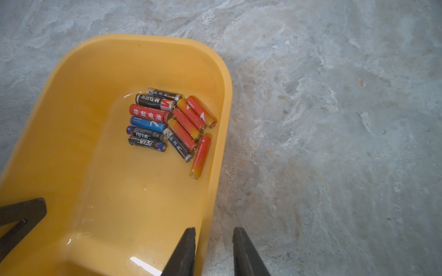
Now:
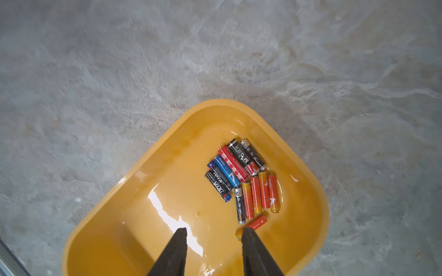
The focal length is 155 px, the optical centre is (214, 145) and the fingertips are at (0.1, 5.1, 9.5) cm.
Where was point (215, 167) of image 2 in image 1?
[134, 128]
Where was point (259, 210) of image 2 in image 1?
[196, 133]
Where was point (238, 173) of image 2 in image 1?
[156, 115]
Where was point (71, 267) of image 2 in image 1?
out of view
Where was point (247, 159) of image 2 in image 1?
[158, 99]
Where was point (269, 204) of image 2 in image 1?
[202, 121]
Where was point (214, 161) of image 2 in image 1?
[131, 124]
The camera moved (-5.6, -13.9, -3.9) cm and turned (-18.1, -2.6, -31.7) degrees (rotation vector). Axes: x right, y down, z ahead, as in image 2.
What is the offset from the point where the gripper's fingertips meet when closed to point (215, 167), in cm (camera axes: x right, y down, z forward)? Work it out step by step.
In image 1: (134, 128)
Lens distortion: small
Without the rotation = (134, 128) rotated by (18.1, 2.6, 31.7) degrees = (170, 34)
Parallax in y = 34 - 167 = -133 px
Pixels from centre = 34 - 145 = -111 px
Depth = (focal length · move down - pixels from centre · move ahead) / parallax = (155 · (-13.9) - (-111) · (-3.9)) / (-133) = (-2154.5 - 432.9) / (-133) = -2587.4 / (-133) = 19.5 cm
Right of the camera ≈ 0.1 cm
Down from the camera ≈ 2.6 cm
From the fingertips = (right, down, depth) - fingertips = (0.1, 2.6, 19.5) - (0.1, 5.1, 9.5) = (0.0, -2.5, 10.0) cm
Between the fingers? no
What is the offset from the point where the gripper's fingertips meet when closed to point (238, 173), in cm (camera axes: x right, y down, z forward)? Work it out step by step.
In image 1: (156, 115)
Lens distortion: small
Without the rotation = (156, 115) rotated by (18.1, 2.6, 31.7) degrees = (198, 33)
Parallax in y = 33 - 173 = -140 px
Pixels from centre = 33 - 145 = -112 px
Depth = (focal length · move down - pixels from centre · move ahead) / parallax = (155 · (-13.9) - (-112) · (-3.9)) / (-140) = (-2154.5 - 436.8) / (-140) = -2591.3 / (-140) = 18.5 cm
Right of the camera ≈ 2.8 cm
Down from the camera ≈ 3.2 cm
From the fingertips = (right, down, depth) - fingertips = (2.8, 3.2, 18.5) - (0.1, 5.1, 9.5) = (2.7, -1.9, 9.0) cm
Between the fingers? no
